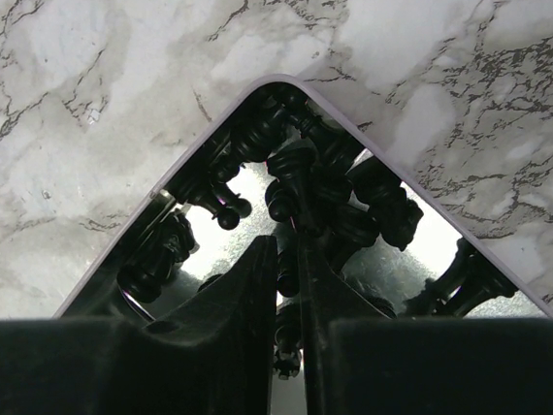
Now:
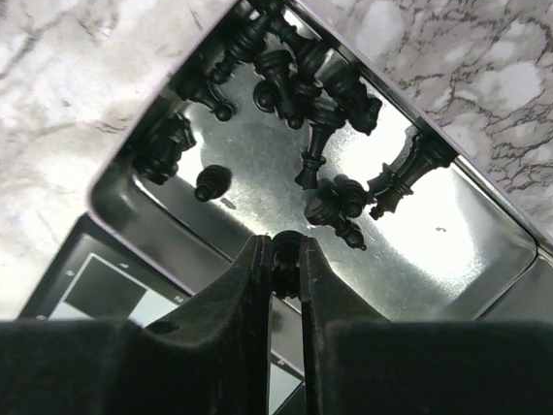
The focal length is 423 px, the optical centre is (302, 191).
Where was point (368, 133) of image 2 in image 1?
[402, 247]
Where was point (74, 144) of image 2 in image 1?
[53, 242]
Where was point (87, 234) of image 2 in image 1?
hidden
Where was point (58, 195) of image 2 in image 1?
[34, 298]
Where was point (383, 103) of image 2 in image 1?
[425, 212]
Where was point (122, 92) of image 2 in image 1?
[111, 185]
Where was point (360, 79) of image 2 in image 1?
[400, 182]
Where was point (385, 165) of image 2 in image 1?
[429, 282]
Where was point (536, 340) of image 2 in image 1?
on the gripper
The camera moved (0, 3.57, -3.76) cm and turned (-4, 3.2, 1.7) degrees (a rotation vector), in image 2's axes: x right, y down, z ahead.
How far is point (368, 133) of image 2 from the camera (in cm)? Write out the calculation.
In image 1: (402, 247)
Lens distortion: small
With the camera's turn undone = (402, 247) rotated by (4, -3.2, -1.7) degrees = (378, 214)
Disparity in y = 214 - 133 = 81 px
Pixels from centre = 214 - 191 = 23 px
Depth = (focal length * move down - pixels from centre * move ahead) / disparity = (423 * 3.57 - 23 * (-3.76)) / 81 = (1510.11 - (-86.48)) / 81 = 1596.59 / 81 = 19.7 cm
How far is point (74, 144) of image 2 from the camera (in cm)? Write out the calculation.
In image 1: (53, 242)
Lens distortion: small
With the camera's turn undone = (53, 242) rotated by (4, -3.2, -1.7) degrees = (23, 221)
Disparity in y = 221 - 144 = 77 px
Pixels from centre = 221 - 191 = 30 px
Depth = (focal length * move down - pixels from centre * move ahead) / disparity = (423 * 3.57 - 30 * (-3.76)) / 77 = (1510.11 - (-112.8)) / 77 = 1622.91 / 77 = 21.1 cm
